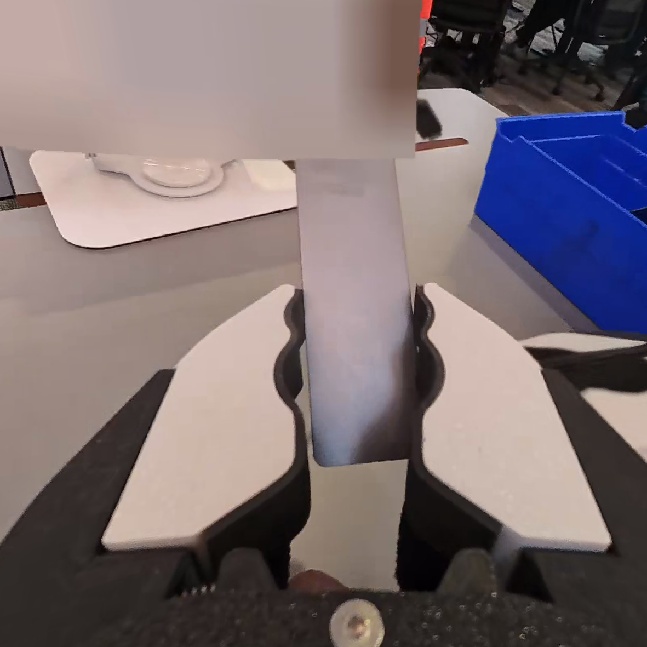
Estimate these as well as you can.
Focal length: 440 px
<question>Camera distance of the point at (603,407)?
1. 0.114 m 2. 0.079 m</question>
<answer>1</answer>
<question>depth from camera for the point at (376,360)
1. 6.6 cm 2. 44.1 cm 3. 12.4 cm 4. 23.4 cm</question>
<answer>3</answer>
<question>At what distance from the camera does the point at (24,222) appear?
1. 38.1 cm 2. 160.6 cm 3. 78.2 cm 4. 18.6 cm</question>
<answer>1</answer>
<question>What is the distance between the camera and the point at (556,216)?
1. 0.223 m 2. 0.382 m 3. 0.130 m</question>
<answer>2</answer>
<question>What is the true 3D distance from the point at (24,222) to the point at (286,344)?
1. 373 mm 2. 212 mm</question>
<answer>1</answer>
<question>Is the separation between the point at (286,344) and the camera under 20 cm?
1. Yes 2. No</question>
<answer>1</answer>
